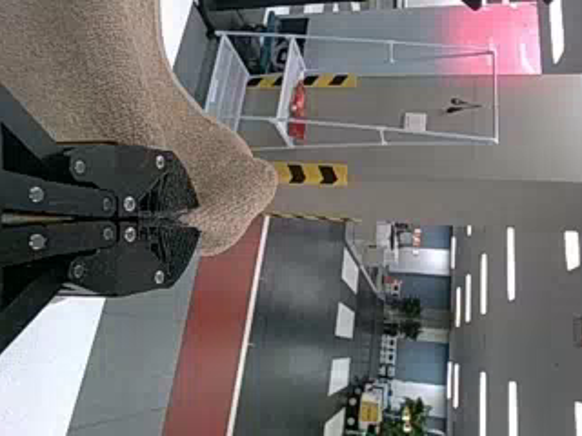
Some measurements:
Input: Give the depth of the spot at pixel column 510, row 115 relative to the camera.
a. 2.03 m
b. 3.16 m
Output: a
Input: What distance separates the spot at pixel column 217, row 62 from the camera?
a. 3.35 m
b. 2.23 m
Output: b
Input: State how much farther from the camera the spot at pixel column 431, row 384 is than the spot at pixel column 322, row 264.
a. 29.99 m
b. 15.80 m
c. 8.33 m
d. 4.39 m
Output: c
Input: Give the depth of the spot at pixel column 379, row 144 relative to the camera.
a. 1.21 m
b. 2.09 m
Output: b
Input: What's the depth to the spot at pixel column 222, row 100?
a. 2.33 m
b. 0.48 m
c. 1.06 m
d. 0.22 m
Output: a
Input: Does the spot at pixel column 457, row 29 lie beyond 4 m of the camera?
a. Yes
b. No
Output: b
